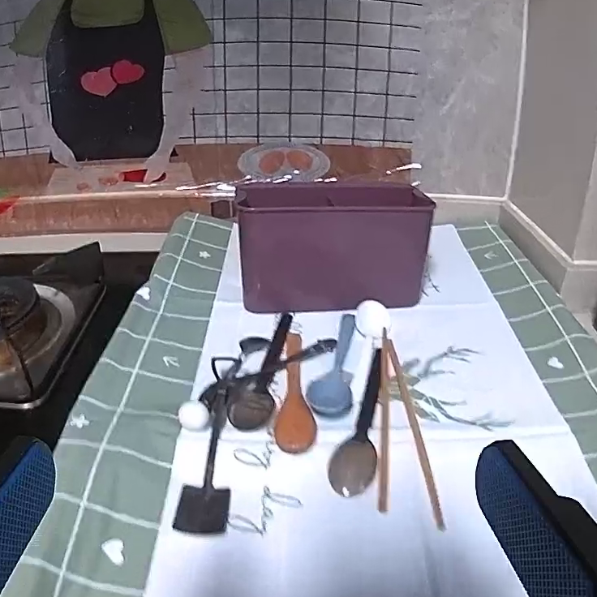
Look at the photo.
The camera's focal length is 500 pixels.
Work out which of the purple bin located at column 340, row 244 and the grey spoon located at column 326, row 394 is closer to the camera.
grey spoon
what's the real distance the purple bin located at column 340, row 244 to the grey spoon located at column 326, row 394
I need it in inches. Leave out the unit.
5.8
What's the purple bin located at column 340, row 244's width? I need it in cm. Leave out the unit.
18.2
